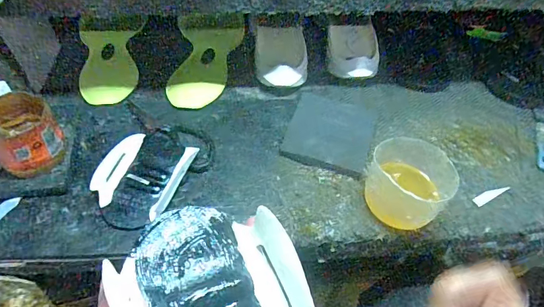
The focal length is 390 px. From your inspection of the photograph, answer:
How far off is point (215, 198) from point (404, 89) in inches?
13.48

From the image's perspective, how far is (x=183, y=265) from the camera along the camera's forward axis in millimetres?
236

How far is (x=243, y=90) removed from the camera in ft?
2.133

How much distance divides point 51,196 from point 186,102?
0.768 ft

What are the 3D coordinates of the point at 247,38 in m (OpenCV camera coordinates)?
(-0.043, -0.202, 0.689)

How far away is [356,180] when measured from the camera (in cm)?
52.2

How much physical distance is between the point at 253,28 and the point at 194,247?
20.53 inches

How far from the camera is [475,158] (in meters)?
0.556

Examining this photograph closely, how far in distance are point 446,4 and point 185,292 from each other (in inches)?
19.66

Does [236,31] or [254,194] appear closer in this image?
[254,194]

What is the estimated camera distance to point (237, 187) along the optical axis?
528 millimetres

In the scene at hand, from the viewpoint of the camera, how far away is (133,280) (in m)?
0.226

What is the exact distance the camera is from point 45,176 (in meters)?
0.509

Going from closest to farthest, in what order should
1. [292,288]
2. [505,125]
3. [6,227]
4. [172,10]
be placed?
[292,288], [6,227], [505,125], [172,10]

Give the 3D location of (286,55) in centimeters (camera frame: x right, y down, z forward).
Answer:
(2.5, -16.6, 67.0)

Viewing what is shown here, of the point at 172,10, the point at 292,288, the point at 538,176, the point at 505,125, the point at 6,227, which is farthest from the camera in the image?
the point at 172,10

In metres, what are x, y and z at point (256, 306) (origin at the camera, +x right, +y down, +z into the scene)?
(-0.009, 0.091, 0.235)

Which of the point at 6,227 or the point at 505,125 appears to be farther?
the point at 505,125

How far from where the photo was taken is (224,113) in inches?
24.21

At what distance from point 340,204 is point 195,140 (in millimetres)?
226

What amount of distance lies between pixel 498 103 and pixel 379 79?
7.44 inches

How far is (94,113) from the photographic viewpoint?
0.603 m

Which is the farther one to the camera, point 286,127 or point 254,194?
point 286,127
